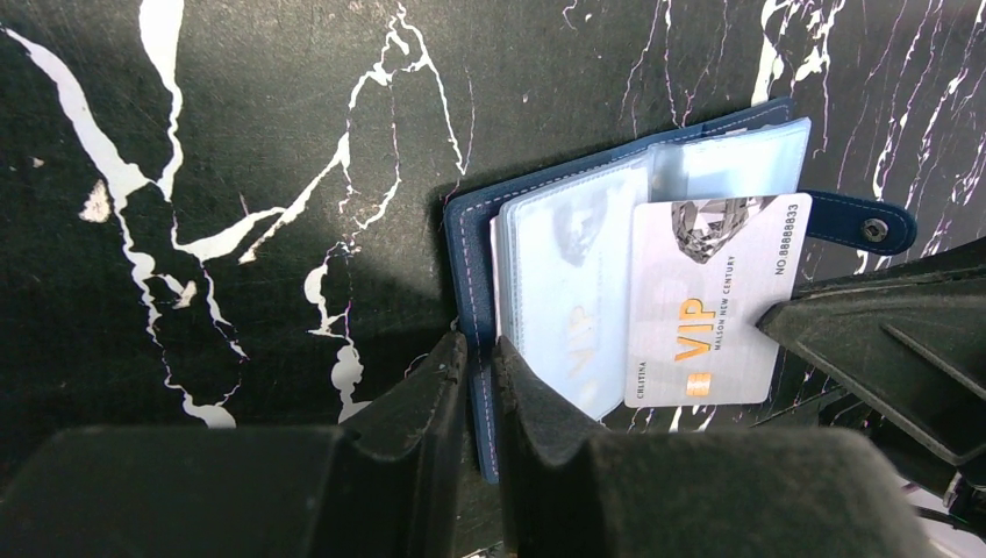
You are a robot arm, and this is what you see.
1. To push the pale credit card seen at (x=716, y=247) off the farther of the photo's left and right edges, which side of it do I poke, left or right?
Right.
2. Suppose the wallet seen at (x=840, y=214) was the goal and the gripper had been traveling to the left as the camera sees it. Has it overshot or stopped short?
Overshot.
